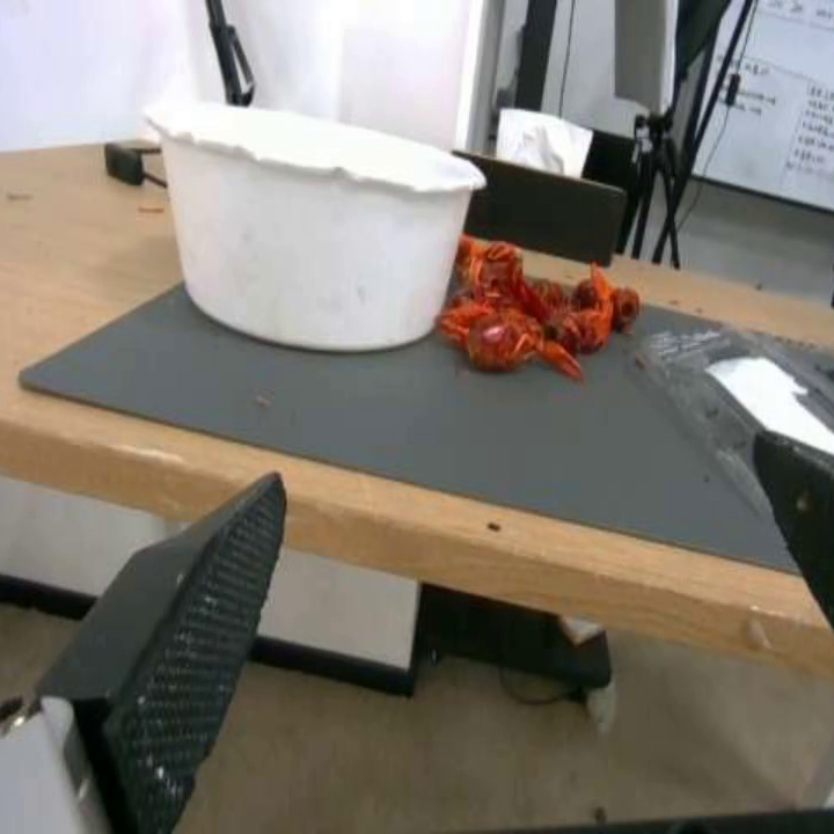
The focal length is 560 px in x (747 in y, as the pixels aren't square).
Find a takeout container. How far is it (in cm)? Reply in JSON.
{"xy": [320, 227], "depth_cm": 32.3}
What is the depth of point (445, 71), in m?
0.78
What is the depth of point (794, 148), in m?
2.56
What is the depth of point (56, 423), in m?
0.26
